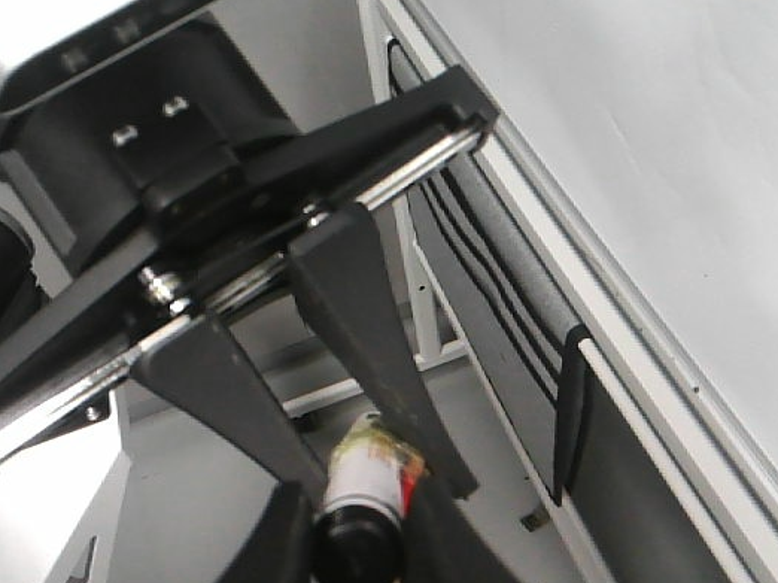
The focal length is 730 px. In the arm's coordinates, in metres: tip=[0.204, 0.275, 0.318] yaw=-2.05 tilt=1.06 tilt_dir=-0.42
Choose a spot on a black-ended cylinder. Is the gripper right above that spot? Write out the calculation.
Black-ended cylinder: pixel (359, 516)
Spot straight below the gripper: (366, 536)
Offset right in the image: about 0.001 m
Offset up in the image: about -0.005 m, ignoring height (the point only appears above the landing spot because of the viewpoint)
Image right, in the arm's axes = (cos(yaw), sin(yaw)) = (cos(-2.05), sin(-2.05)) = (-0.461, -0.887)
Image up, in the arm's axes = (-sin(yaw), cos(yaw)) = (0.887, -0.461)
Move = offset right * image right + offset up * image up = 0.001 * (-0.461, -0.887) + (-0.005) * (0.887, -0.461) = (-0.005, 0.001) m
Goal = tip + move = (0.204, 0.275) + (-0.005, 0.001) = (0.199, 0.276) m
Length of the move = sqrt((-0.005)^2 + 0.001^2) = 0.005 m
Lined up (within 0.02 m)? 0.005 < 0.02, so yes
